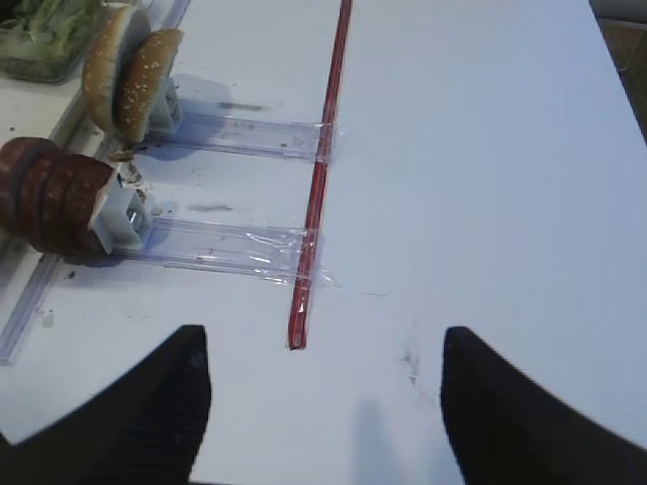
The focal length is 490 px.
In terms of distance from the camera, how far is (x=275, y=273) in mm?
326

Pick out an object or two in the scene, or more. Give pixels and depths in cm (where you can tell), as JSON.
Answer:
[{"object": "clear racks", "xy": [234, 248]}, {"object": "red strip", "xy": [318, 172], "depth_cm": 38.0}, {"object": "patties", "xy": [51, 197], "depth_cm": 28.1}]

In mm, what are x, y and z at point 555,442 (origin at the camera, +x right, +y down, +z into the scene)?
(33, 31, 72)

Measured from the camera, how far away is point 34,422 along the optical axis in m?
0.266

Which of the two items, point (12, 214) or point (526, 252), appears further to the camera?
point (526, 252)

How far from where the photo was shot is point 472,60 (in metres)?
0.472

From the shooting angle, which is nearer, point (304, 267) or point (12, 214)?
point (12, 214)

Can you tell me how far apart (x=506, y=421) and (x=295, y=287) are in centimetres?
24.4

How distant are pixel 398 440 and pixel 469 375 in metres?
0.191

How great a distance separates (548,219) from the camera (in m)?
0.363

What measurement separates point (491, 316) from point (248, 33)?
1.131 feet

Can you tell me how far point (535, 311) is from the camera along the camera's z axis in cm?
31.8

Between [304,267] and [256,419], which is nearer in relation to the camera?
[256,419]

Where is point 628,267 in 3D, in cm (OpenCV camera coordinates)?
(20.7, 2.7, 34.1)

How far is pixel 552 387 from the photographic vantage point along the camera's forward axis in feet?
0.951

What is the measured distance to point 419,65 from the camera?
0.464 metres

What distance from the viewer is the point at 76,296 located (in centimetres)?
31.0

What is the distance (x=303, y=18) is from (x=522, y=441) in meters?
0.490
